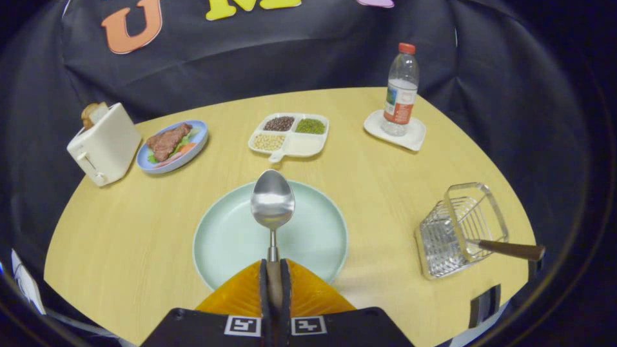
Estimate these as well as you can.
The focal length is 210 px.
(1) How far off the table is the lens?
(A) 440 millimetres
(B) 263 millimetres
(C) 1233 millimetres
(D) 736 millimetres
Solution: B
